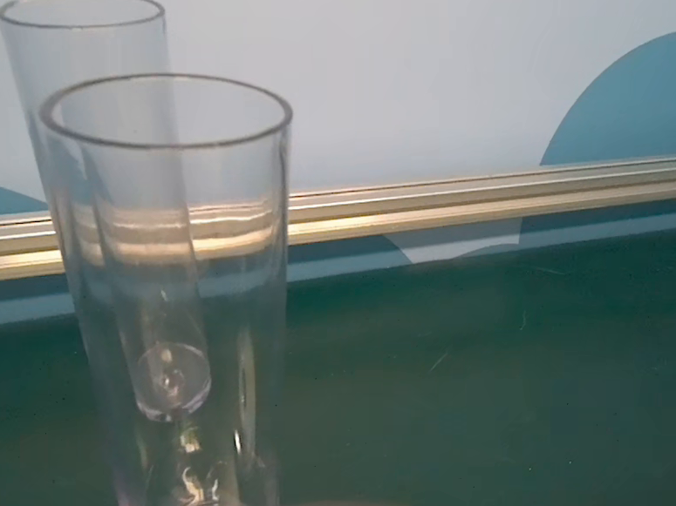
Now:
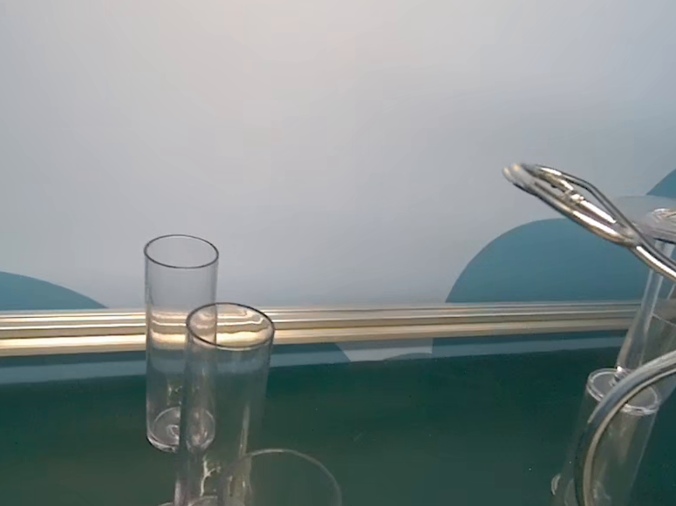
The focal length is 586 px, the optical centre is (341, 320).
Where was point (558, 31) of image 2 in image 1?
out of view
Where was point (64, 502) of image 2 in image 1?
[13, 499]
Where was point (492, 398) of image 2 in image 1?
[613, 294]
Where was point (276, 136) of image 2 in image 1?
out of view
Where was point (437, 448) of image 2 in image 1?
[552, 368]
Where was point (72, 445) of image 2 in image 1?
[30, 410]
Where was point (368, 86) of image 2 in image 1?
out of view
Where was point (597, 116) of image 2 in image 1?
out of view
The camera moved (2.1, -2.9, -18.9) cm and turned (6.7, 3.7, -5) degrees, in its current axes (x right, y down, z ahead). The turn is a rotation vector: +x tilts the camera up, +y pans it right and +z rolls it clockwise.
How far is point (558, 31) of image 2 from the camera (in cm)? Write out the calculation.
Match in image 1: out of view, so can't triangulate
Depth ≈ 62.0 cm
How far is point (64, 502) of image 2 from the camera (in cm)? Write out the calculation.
Match in image 1: (13, 499)
Lens distortion: small, but non-square pixels can throw off triangulation
Depth ≈ 48.6 cm
